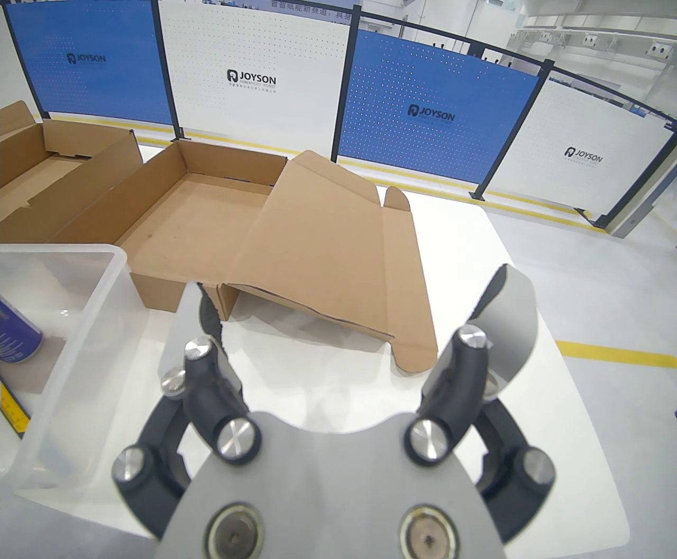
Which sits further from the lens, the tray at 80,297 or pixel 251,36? pixel 251,36
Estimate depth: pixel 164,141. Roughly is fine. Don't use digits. two hundred twenty centimetres
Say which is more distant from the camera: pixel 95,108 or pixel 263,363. pixel 95,108
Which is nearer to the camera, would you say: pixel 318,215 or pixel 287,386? pixel 287,386
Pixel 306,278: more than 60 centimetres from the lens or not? no
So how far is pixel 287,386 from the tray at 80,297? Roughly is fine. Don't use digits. twenty-seven centimetres
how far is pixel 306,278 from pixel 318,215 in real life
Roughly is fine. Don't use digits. fourteen centimetres
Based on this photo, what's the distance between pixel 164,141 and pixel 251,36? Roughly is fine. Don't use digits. one hundred seventeen centimetres
